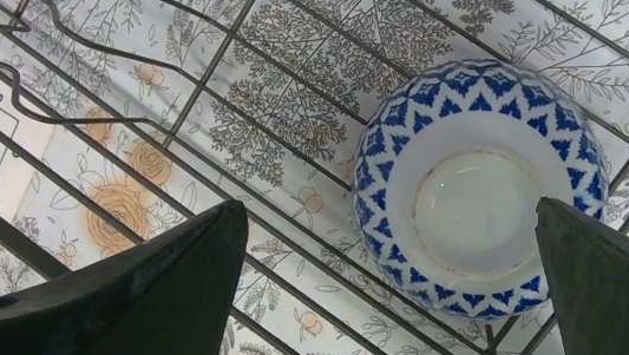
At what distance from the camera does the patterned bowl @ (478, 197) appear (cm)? 17.1cm
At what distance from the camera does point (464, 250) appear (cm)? 17.5cm
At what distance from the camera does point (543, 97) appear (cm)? 18.0cm
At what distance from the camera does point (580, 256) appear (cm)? 10.8cm
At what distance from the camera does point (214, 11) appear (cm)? 28.4cm
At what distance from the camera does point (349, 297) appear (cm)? 28.2cm
